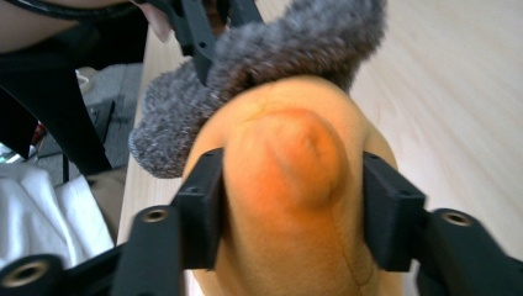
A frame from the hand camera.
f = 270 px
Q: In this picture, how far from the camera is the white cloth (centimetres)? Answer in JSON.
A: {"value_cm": 29.2}
